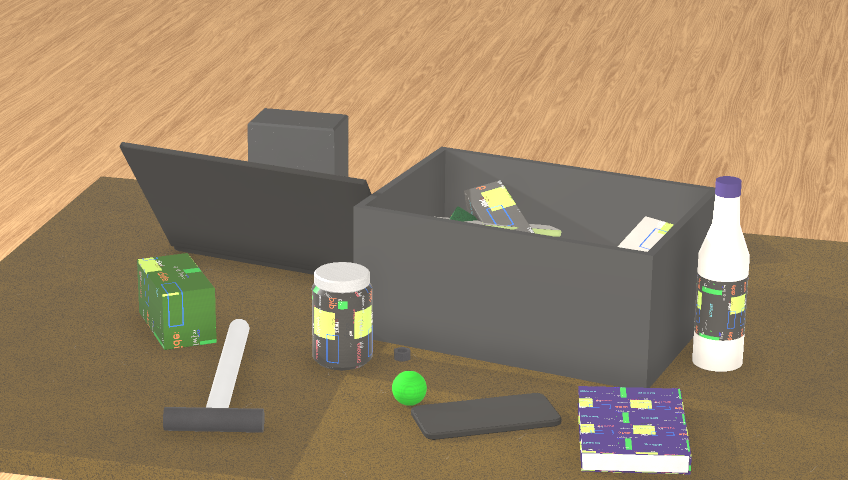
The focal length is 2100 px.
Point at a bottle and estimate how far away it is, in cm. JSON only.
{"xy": [722, 284], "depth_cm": 246.4}
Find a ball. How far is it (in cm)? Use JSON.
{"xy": [409, 388], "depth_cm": 238.4}
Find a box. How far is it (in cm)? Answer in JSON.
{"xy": [176, 301], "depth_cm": 253.2}
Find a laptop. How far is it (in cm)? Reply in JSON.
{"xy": [248, 208], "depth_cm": 270.9}
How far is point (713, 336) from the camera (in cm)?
248.9
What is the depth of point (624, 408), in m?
2.351
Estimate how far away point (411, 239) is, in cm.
251.4
